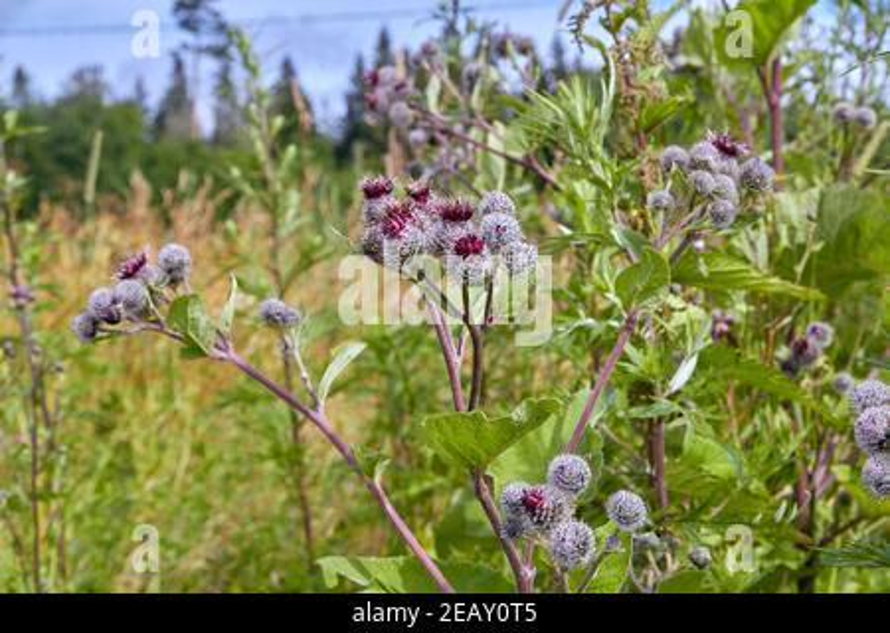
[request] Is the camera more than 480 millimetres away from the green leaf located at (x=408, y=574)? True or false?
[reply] True
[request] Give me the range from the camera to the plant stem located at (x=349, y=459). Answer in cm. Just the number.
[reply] 82.7
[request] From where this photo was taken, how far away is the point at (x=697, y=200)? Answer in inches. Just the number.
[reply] 34.3
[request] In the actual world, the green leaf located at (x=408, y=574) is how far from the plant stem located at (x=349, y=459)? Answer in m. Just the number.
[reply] 0.100
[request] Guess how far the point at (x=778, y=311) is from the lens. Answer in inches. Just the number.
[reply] 45.0
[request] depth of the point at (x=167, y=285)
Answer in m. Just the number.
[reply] 0.866
